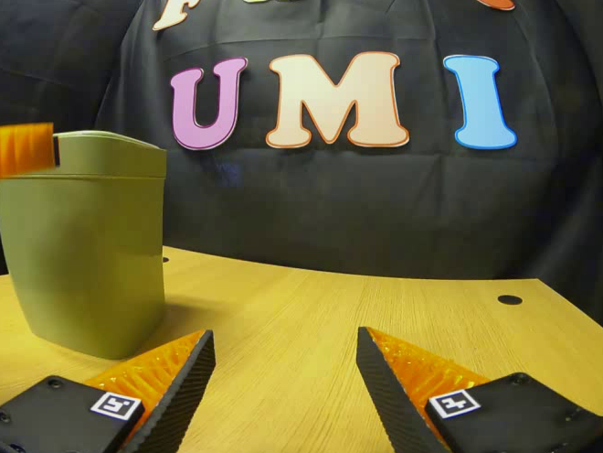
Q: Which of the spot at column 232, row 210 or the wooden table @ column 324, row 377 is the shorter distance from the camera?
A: The spot at column 232, row 210 and the wooden table @ column 324, row 377 differ in depth, and the closer of them is the wooden table @ column 324, row 377.
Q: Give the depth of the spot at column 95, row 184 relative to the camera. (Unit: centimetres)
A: Relative to the camera, the spot at column 95, row 184 sits at a depth of 23.8 centimetres.
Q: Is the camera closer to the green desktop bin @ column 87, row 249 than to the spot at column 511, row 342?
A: Yes.
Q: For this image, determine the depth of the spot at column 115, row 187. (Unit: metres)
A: Seen from the camera, the spot at column 115, row 187 lies at a depth of 0.266 metres.
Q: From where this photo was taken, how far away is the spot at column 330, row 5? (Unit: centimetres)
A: The estimated depth of the spot at column 330, row 5 from the camera is 65.7 centimetres.
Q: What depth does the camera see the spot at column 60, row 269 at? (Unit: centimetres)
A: Measured from the camera, the spot at column 60, row 269 is 23.3 centimetres away.
